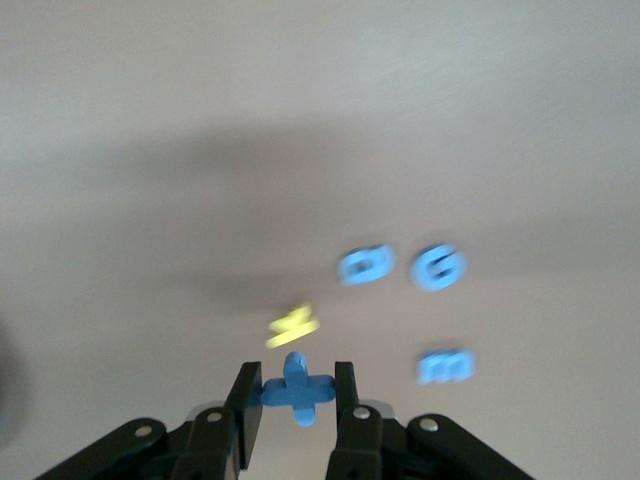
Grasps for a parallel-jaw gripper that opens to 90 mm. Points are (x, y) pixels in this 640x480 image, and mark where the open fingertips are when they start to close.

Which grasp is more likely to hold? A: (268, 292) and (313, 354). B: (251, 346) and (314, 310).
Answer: A

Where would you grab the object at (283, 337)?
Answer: [[276, 302], [304, 345]]

